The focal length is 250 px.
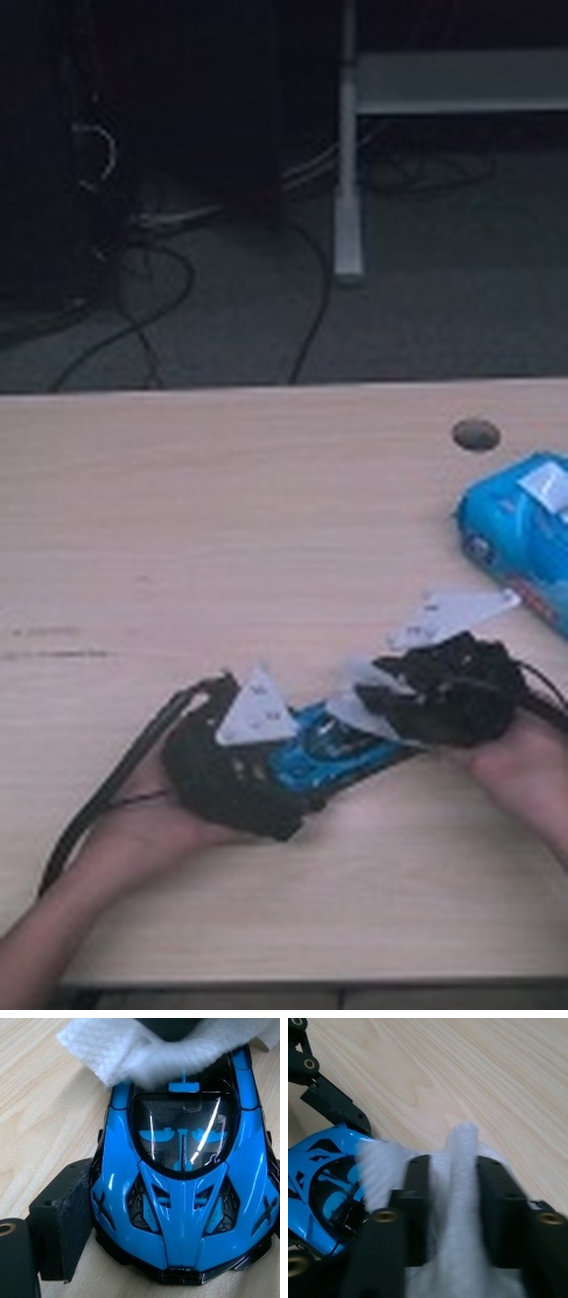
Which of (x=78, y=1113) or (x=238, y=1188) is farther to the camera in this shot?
(x=78, y=1113)

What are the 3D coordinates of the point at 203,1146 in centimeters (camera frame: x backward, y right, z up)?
(-8.5, 2.2, 0.4)

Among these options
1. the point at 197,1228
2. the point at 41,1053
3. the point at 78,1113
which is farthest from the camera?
the point at 41,1053

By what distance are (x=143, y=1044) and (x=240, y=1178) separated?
0.234 feet

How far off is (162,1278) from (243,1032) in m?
0.097

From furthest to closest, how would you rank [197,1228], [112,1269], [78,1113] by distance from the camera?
[78,1113] > [112,1269] > [197,1228]

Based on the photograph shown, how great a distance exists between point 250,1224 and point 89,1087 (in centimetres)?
11.4

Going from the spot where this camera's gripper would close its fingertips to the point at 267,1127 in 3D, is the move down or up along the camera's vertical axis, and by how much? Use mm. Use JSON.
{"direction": "up", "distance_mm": 23}

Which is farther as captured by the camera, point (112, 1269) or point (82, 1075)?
point (82, 1075)

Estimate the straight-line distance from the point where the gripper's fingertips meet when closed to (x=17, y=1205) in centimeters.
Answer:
7.4

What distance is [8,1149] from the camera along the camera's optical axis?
0.435ft

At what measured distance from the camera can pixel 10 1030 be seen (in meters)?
0.183

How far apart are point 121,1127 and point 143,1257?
4.4 centimetres

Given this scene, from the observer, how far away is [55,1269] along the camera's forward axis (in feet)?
0.224

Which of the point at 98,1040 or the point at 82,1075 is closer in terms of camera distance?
the point at 98,1040

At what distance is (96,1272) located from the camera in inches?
3.88

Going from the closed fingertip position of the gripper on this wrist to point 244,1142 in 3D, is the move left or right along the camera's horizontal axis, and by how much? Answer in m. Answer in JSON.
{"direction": "right", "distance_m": 0.017}

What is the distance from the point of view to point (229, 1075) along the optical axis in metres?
0.095

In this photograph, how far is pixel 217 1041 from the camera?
0.317 ft

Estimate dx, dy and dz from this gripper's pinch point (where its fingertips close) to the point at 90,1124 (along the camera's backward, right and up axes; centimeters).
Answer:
(-2.2, -4.3, 2.5)

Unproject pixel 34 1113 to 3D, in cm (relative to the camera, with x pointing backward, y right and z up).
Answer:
(-14.3, -5.7, 2.5)

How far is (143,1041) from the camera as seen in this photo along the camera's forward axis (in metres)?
0.110

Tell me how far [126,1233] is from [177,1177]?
0.023 meters

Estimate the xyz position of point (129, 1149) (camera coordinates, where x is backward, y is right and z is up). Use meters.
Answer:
(-0.086, -0.003, 0.003)

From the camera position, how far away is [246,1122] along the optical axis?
0.084m

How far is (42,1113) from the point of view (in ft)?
0.465

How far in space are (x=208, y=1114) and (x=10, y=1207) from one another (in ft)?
0.310
